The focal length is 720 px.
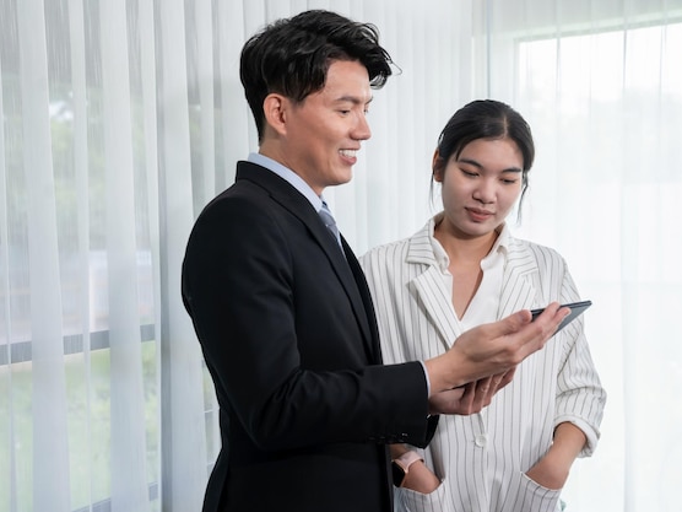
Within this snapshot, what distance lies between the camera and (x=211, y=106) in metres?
1.81

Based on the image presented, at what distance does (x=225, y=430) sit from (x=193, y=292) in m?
0.25

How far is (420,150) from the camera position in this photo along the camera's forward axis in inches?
109

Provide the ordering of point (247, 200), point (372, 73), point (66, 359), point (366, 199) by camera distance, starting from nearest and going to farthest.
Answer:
1. point (247, 200)
2. point (372, 73)
3. point (66, 359)
4. point (366, 199)

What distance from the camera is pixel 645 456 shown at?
279 centimetres

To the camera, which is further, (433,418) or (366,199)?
(366,199)

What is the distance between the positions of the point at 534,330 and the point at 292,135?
473mm

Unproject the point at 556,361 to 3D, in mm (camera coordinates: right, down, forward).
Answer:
(468, 229, 1573)

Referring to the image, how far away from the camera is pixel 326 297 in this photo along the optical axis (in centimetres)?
106

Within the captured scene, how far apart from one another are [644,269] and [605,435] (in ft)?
2.19

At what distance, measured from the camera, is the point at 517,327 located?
102cm

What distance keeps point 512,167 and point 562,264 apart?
0.25 metres

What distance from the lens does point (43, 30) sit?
1392mm

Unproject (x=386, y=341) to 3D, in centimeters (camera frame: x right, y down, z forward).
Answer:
(10, 19, 159)

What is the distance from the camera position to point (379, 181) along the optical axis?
8.27ft

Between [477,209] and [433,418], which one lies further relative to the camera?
[477,209]

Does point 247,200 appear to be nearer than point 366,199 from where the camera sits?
Yes

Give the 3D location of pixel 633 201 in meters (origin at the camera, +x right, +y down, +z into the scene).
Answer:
(1.13, -0.21, 2.79)

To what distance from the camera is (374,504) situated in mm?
1157

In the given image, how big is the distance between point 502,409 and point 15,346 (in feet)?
3.24

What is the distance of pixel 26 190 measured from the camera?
1.38 m

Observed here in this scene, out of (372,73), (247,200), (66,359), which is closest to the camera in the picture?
(247,200)

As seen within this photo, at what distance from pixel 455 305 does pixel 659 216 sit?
1.53m
